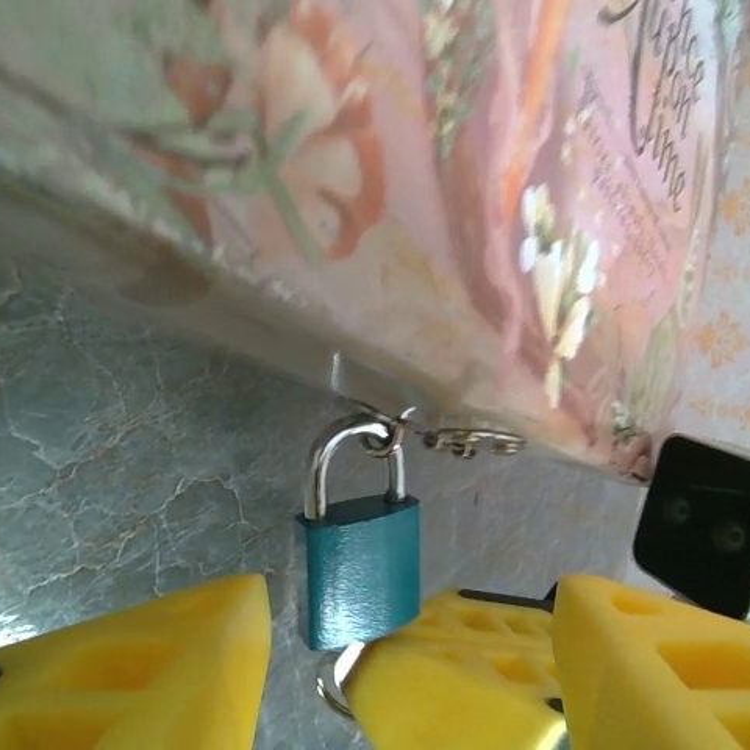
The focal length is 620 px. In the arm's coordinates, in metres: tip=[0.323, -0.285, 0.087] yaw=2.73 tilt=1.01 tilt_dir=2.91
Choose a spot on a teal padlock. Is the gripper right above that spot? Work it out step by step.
Teal padlock: pixel (361, 564)
Spot straight below the gripper: (120, 484)
Offset right in the image ≈ 0.011 m
Offset up in the image ≈ -0.006 m
Image right, in the arm's axes = (cos(yaw), sin(yaw)) = (cos(2.73), sin(2.73)) = (-0.916, 0.400)
Image up, in the arm's axes = (-sin(yaw), cos(yaw)) = (-0.400, -0.916)
Move = offset right · image right + offset up · image up = 0.011 · (-0.916, 0.400) + (-0.006) · (-0.400, -0.916) = (-0.008, 0.010) m
Goal = tip + move = (0.323, -0.285) + (-0.008, 0.010) = (0.315, -0.275) m
Length of the move = √((-0.008)² + 0.010²) = 0.013 m
Lined up (within 0.02 m)? 0.013 < 0.02, so yes
